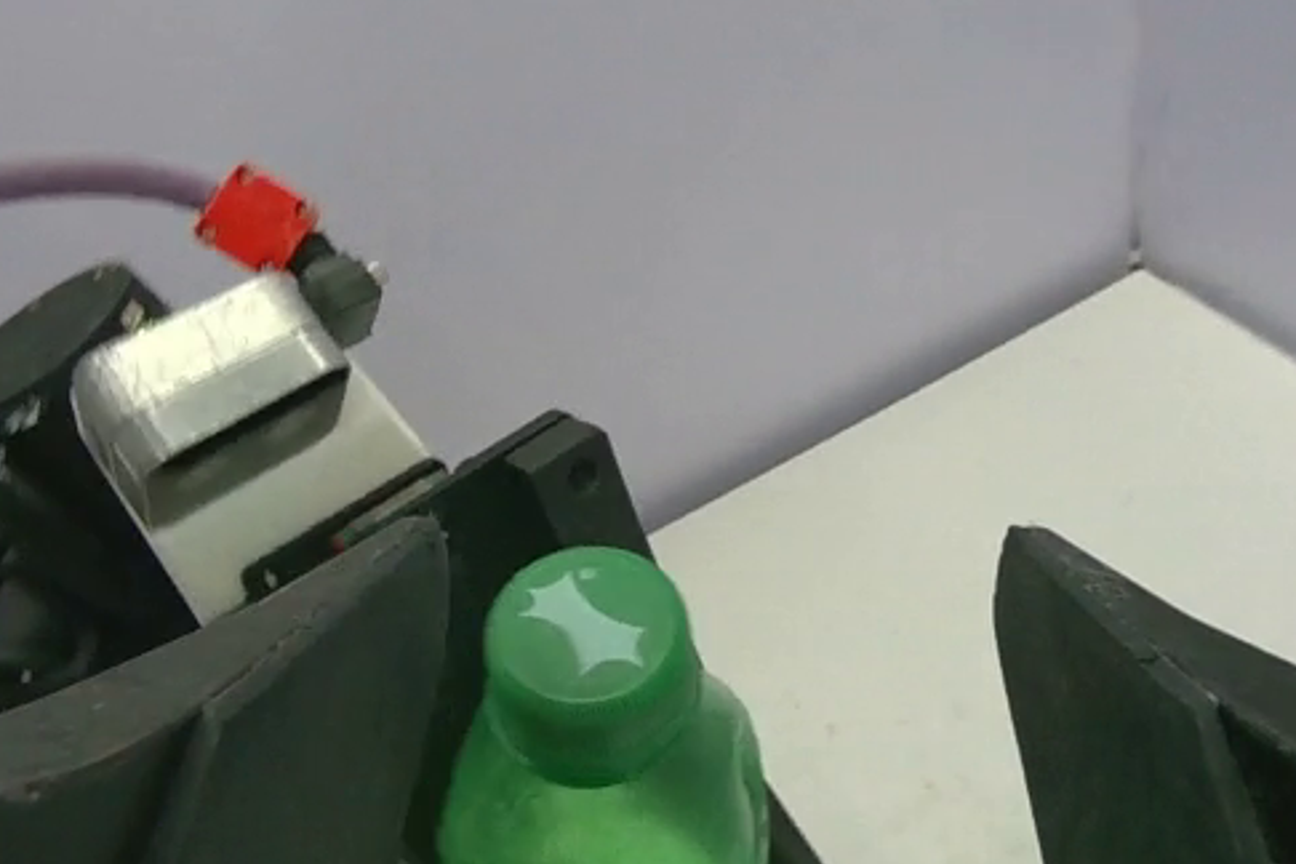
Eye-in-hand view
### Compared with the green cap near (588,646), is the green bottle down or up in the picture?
down

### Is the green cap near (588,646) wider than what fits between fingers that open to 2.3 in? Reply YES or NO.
NO

